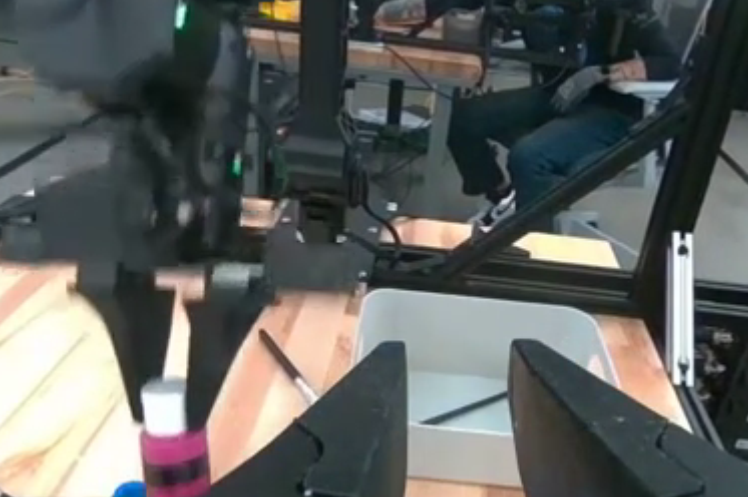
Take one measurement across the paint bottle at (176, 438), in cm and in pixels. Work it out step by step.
Real size ~ 3.2 cm
Edge pixels: (140, 442), (206, 436)
Size in the image = sqrt((206 - 140)**2 + (442 - 436)**2) = 66 px
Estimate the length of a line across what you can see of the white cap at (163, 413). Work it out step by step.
Real size ~ 2.8 cm
Edge pixels: (163, 379), (163, 435)
Size in the image = 435 - 379 = 56 px
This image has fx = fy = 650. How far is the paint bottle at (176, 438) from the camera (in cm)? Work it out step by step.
Distance from the camera = focal length * real size / size in the image = 650 * 3.2 / 66 = 31.5 cm
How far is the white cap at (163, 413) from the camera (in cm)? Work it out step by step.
Distance from the camera = focal length * real size / size in the image = 650 * 2.8 / 56 = 32.5 cm
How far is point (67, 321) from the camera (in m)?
0.608
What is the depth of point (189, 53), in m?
0.263
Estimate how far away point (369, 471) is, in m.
0.064
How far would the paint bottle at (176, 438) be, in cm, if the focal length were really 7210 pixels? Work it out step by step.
Distance from the camera = focal length * real size / size in the image = 7210 * 3.2 / 66 = 349.6 cm
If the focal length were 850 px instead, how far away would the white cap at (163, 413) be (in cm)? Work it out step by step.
Distance from the camera = focal length * real size / size in the image = 850 * 2.8 / 56 = 42.5 cm
